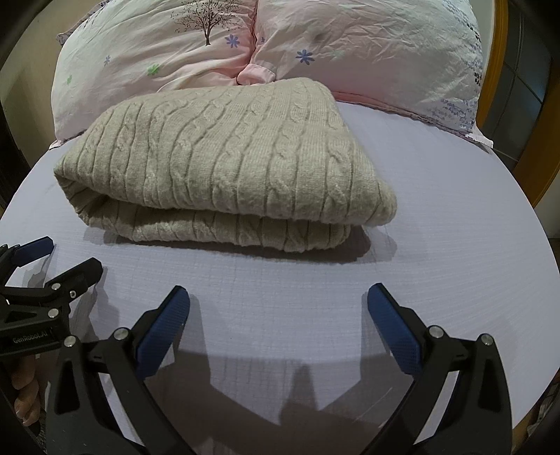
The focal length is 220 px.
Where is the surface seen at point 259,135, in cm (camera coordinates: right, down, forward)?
(-1.1, -5.2, 11.0)

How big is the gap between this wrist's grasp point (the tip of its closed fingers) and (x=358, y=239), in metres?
0.06

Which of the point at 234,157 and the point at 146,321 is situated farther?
the point at 234,157

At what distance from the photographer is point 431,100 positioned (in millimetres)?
234

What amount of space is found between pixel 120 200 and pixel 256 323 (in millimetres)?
114

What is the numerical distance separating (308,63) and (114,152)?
0.881 feet

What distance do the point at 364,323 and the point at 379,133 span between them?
21.6 cm

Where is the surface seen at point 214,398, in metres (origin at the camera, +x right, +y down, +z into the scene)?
(-0.032, 0.082, 0.078)

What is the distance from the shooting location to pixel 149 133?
4.04 inches

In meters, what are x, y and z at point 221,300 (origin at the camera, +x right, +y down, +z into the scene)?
(-0.031, 0.038, 0.109)

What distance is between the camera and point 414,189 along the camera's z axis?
162 millimetres

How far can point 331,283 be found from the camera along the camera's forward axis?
0.12m

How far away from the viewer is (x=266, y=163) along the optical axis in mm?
99

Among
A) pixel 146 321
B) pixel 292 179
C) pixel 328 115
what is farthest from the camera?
pixel 328 115

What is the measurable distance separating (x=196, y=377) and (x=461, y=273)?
0.589 feet

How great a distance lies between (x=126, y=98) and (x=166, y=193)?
0.31m

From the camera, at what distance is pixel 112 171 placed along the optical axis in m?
0.10

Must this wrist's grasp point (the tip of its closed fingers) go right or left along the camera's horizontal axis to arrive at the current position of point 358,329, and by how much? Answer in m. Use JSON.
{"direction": "right", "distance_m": 0.040}

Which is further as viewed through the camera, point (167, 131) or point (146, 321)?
point (167, 131)

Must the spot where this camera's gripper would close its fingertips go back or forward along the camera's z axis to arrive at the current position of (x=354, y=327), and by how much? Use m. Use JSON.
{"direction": "back", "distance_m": 0.030}

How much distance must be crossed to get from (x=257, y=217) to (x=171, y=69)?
30.5 centimetres

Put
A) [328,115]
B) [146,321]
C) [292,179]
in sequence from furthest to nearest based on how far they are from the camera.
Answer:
[328,115], [292,179], [146,321]

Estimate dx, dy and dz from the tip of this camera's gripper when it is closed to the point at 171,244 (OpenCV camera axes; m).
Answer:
(-0.072, -0.027, 0.001)

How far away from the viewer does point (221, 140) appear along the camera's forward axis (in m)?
0.10

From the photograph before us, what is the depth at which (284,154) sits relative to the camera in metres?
0.10

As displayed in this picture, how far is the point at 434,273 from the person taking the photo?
114 millimetres
